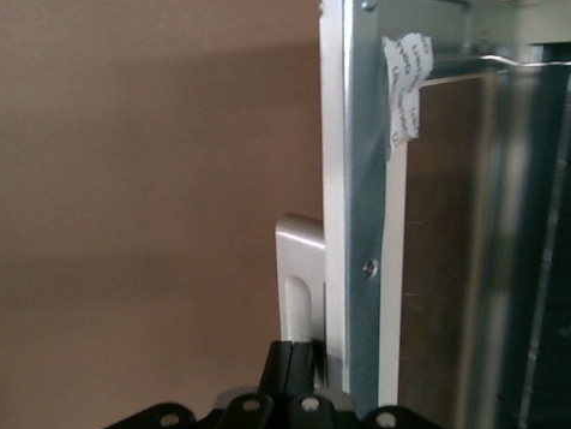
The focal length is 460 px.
<question>How far would I have to move to get from the spot at pixel <271, 263> to the silver handle at <300, 274> in a straight line? Report lengths in mm. Digits only.</question>
<answer>155</answer>
<question>I'd like the distance from the camera to the oven door at <353, 153>. Report lengths in mm. Digits only.</question>
<answer>123</answer>
<question>Which is nearer to us in this shot, the spot at pixel <427, 31> or the spot at pixel <56, 143>?</question>
<answer>spot at pixel <427, 31></answer>
<question>From the camera, how far is the spot at pixel <514, 287>? Report lengths in mm. Digits only.</question>
<answer>285</answer>
<question>How much more distant than the silver handle at <300, 274> is the spot at pixel <191, 315>? Report lengths in mm. Digits only.</question>
<answer>167</answer>
<question>Which is nearest the camera out of the spot at pixel <337, 203> and the spot at pixel <476, 268>?</question>
<answer>spot at pixel <337, 203></answer>
<question>Please tell me the depth of the spot at pixel <271, 263> as seen from the camera. Report lengths in mm. Digits only.</question>
<answer>310</answer>
